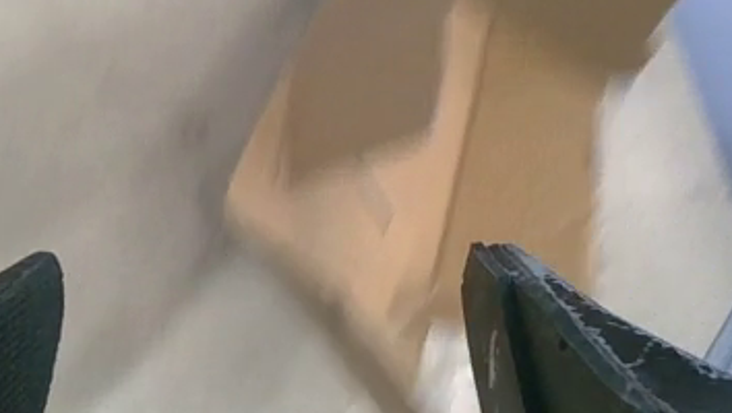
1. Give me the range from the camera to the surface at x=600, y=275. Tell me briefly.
The distance from the camera to the surface at x=600, y=275 is 0.496 meters.
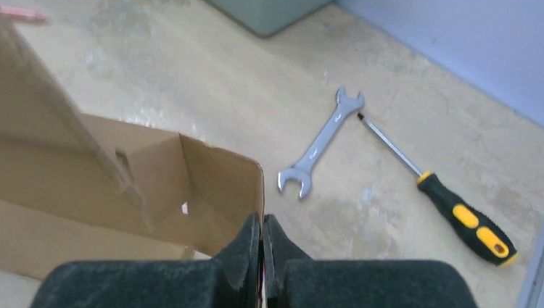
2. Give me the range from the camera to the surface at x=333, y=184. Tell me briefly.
The distance from the camera to the surface at x=333, y=184 is 0.314 meters.
